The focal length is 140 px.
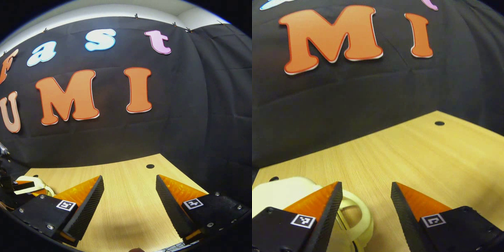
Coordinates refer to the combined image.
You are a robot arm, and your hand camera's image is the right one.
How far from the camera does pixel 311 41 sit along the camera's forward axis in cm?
33.4

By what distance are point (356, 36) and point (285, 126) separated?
1.623 ft

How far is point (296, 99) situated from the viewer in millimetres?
420

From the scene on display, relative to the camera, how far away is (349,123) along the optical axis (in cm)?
58.5

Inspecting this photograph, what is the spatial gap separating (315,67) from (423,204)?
510 mm

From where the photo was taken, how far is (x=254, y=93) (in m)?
0.31

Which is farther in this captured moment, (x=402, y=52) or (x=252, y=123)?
(x=402, y=52)

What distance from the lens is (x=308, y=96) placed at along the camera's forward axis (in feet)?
1.44

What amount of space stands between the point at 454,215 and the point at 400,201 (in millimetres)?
50

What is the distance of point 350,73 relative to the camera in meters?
0.48

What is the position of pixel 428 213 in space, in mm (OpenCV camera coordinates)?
(38, 68, 69)

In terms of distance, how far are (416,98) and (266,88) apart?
0.71m

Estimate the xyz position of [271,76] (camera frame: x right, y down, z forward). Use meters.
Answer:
(-0.370, -0.209, 0.327)

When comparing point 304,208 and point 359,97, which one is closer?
point 304,208

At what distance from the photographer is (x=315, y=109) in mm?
480

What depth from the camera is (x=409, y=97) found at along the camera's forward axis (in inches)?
26.78

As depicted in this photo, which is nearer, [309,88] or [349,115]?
[309,88]
